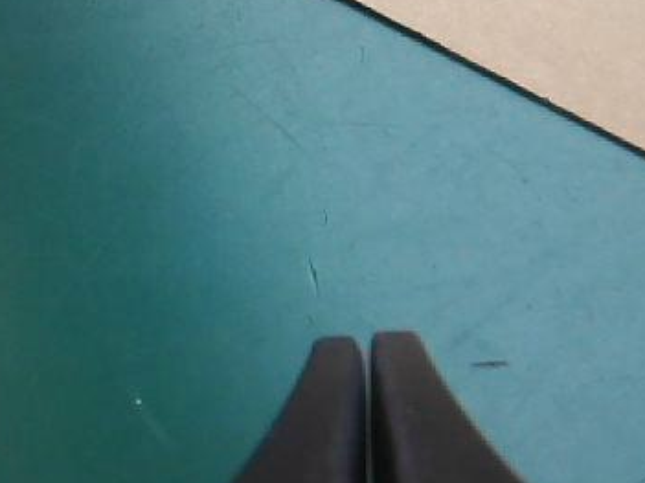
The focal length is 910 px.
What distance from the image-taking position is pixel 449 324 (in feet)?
0.719

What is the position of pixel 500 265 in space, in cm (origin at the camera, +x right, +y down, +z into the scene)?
(4.4, 0.6, 22.3)

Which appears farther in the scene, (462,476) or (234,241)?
(234,241)

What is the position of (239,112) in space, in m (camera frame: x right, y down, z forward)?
(-0.023, -0.035, 0.246)

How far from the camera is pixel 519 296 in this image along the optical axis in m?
0.220

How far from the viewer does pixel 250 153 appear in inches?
9.49

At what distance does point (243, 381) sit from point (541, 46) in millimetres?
119

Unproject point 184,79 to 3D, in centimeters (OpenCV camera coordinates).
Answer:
(-3.8, -4.5, 25.1)

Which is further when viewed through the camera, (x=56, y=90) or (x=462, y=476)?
(x=56, y=90)

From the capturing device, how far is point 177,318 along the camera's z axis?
0.227m

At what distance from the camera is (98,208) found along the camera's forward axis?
23.9 cm

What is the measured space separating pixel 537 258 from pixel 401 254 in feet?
0.109

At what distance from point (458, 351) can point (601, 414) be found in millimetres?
35

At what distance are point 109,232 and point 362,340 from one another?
0.236 feet

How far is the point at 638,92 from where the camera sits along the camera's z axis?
0.236 m

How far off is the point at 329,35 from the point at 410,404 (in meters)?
0.172

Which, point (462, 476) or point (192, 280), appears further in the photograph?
point (192, 280)

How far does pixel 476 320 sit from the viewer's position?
219 mm

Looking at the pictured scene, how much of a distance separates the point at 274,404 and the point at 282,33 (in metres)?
0.104

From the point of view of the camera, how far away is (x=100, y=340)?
8.93 inches

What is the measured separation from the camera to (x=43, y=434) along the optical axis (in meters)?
0.220
